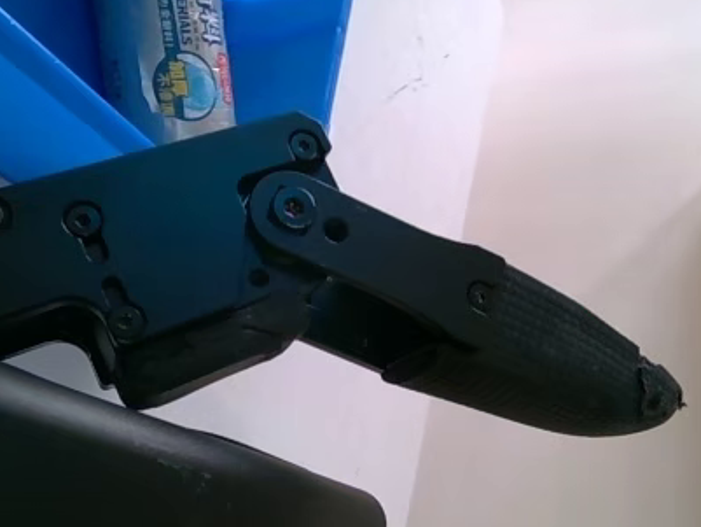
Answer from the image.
3D distance between the spot at (422,147) and the spot at (583,48) - 43.7 cm
the spot at (430,244) camera range - 9.3 cm
distant one of the spot at (583,48), the spot at (165,210) - The spot at (583,48)
the spot at (165,210) distance from the spot at (116,203) - 0.6 cm
farthest of the spot at (116,203) and the spot at (159,32) - The spot at (159,32)
